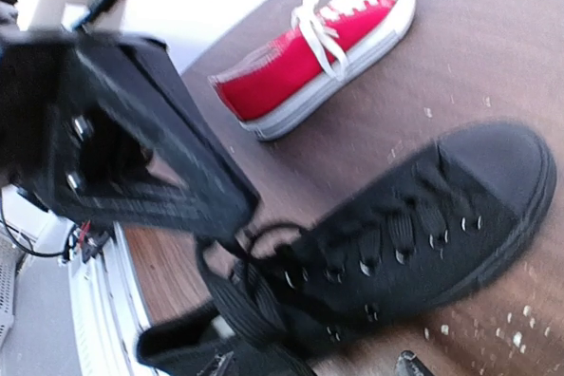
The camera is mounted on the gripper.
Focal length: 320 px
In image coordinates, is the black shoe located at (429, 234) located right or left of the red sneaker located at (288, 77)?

Right.

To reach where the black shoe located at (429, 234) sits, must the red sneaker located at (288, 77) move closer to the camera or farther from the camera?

Closer.

